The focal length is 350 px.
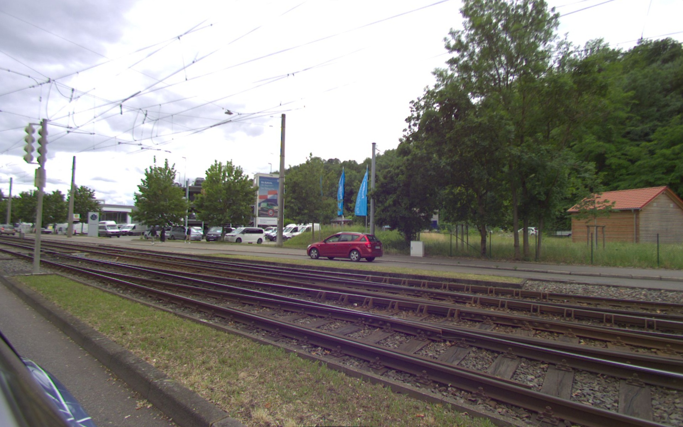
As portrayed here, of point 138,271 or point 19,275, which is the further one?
point 138,271

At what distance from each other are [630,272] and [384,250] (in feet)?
33.8

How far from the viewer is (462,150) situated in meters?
18.7

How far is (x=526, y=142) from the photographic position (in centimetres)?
1976

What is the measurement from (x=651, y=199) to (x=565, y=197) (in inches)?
580

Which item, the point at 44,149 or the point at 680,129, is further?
the point at 680,129

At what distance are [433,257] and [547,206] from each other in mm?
6723

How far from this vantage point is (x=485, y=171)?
17.0 m

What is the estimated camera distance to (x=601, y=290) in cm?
916

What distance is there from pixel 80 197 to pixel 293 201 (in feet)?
155

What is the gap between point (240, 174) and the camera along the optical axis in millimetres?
36287

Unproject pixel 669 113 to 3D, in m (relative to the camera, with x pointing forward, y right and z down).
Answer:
(48.59, 45.62, -13.16)

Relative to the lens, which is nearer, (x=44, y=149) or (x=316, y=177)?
(x=44, y=149)

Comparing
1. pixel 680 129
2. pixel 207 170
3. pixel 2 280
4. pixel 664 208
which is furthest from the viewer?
pixel 680 129

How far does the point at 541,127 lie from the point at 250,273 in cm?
1487

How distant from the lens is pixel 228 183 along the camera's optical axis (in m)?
34.4

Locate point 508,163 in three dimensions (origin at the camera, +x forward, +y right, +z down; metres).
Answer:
(18.79, 9.14, -2.51)

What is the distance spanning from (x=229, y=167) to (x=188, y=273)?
26122 millimetres

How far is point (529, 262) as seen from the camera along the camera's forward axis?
62.1 ft

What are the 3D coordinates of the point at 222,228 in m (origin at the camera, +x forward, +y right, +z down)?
(36.78, -11.77, 1.59)

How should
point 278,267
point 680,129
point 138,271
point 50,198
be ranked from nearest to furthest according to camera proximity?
1. point 138,271
2. point 278,267
3. point 680,129
4. point 50,198

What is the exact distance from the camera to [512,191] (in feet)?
71.6

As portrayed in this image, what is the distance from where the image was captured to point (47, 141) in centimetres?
1093
